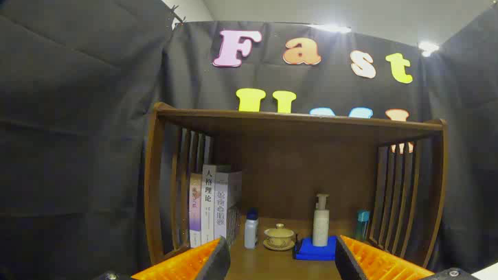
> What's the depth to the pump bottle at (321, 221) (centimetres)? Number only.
56
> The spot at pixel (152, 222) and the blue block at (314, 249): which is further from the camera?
blue block at (314, 249)
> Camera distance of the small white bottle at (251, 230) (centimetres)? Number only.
55
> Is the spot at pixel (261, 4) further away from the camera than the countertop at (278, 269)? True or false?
True.
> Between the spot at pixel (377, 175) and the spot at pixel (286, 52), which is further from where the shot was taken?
spot at pixel (286, 52)
